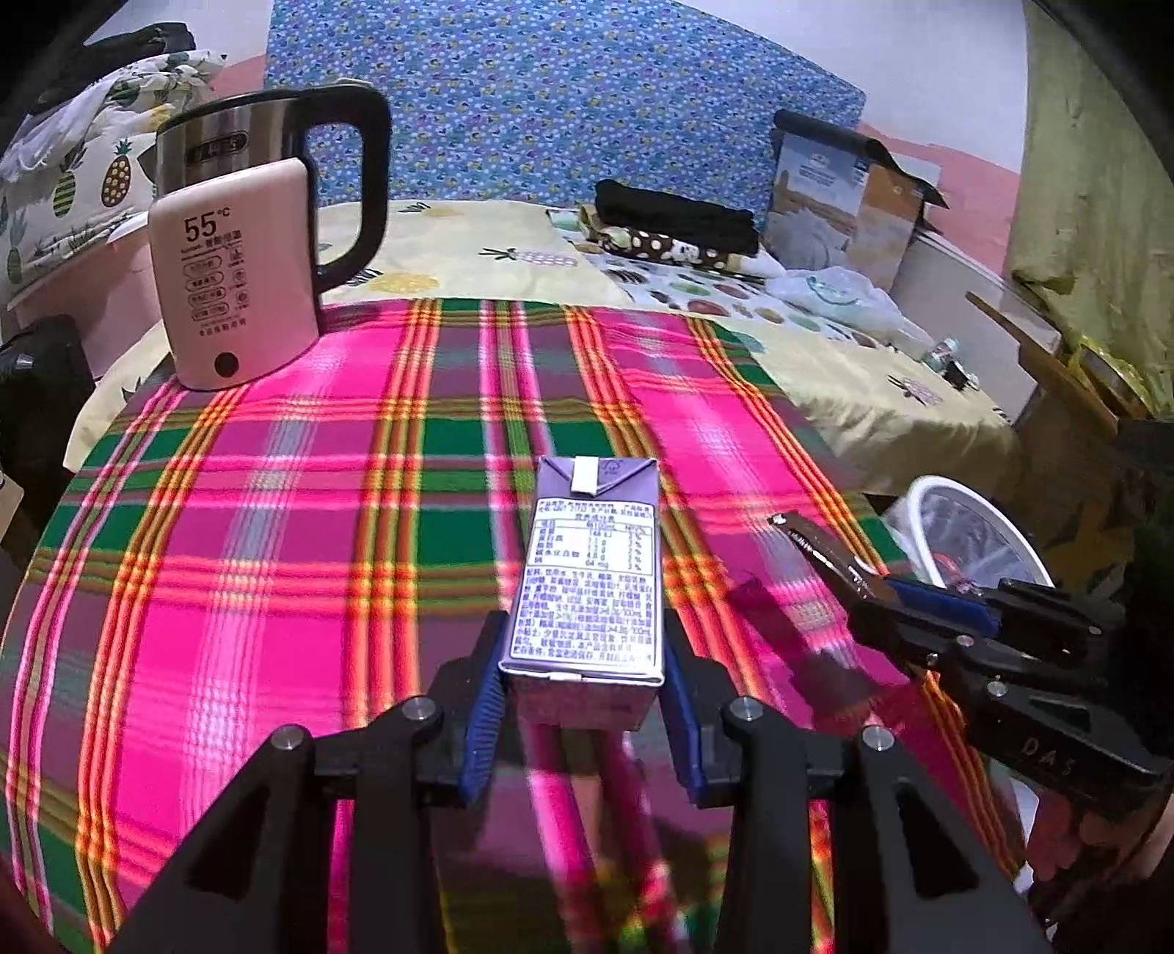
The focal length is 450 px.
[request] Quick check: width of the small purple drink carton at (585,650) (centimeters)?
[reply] 3.3 centimeters
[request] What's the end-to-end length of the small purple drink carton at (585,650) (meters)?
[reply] 0.074 meters
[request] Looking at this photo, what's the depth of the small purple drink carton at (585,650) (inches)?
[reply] 3.7 inches
